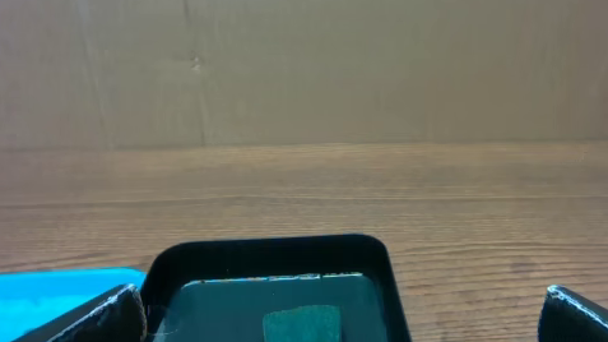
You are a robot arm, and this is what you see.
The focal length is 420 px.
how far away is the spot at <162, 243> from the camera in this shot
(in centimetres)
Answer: 43.3
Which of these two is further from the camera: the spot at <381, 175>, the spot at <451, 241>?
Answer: spot at <381, 175>
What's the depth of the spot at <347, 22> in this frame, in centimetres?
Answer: 56.0
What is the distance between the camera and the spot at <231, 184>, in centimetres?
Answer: 53.6
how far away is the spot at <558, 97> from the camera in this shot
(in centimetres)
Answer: 59.6
